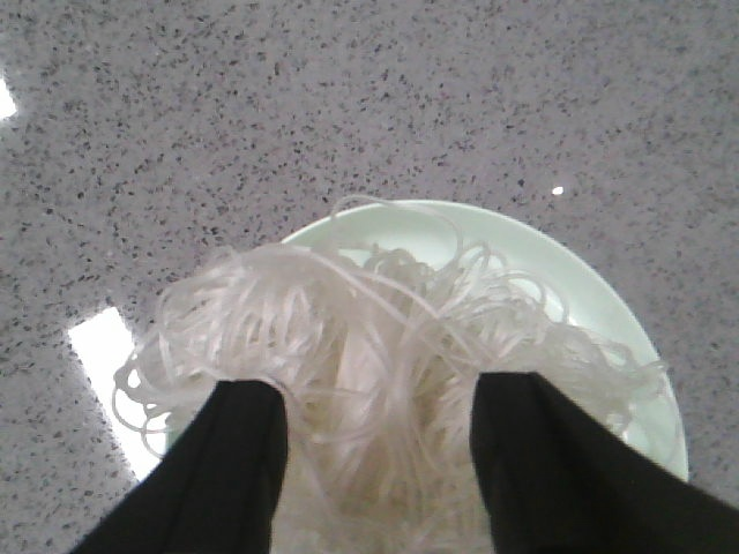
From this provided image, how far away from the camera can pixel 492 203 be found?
9.90 inches

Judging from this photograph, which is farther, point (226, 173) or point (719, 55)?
point (719, 55)

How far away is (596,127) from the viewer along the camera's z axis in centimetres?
26.8

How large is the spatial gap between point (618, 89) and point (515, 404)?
23.1cm

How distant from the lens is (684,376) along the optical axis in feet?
0.776

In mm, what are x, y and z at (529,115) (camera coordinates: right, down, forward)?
(76, -69, 266)

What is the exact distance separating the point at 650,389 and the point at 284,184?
0.166m

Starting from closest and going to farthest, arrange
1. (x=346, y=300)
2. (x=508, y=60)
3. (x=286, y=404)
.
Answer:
(x=286, y=404)
(x=346, y=300)
(x=508, y=60)

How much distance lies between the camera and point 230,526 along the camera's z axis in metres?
0.069

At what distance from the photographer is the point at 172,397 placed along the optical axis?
0.593 feet

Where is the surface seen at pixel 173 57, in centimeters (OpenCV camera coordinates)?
(-8.6, -9.3, 25.7)

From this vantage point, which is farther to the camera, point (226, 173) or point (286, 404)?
point (226, 173)

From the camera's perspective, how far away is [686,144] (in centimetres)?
27.0

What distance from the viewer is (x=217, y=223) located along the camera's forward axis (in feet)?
0.775

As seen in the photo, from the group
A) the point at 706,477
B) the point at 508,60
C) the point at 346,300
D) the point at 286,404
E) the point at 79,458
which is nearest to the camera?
the point at 286,404

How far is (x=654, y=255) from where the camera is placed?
0.825 ft

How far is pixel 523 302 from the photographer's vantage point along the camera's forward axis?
220 mm

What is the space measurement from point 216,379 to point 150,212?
9.9 cm

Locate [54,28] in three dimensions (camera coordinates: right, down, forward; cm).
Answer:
(-13.9, -10.5, 25.5)

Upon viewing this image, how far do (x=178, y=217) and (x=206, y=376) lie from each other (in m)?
0.090

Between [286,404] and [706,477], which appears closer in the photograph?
[286,404]

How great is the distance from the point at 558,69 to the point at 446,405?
0.616 feet
